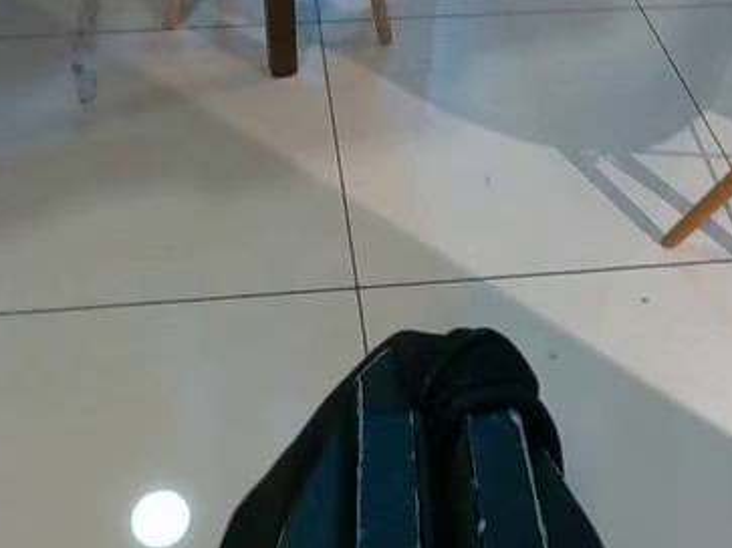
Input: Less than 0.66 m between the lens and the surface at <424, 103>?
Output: No
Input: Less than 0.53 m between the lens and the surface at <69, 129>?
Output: No
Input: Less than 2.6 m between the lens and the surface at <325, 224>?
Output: Yes
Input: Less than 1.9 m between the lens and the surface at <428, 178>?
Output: Yes
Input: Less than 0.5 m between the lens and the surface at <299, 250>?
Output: No
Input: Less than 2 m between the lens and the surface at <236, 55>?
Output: Yes
